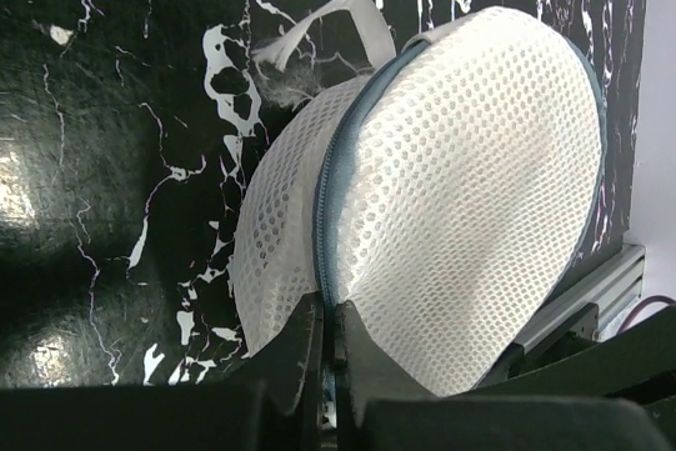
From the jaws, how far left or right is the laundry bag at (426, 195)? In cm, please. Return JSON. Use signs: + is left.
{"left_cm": -3.0}

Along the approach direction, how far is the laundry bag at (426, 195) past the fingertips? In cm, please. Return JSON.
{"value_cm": 3.2}

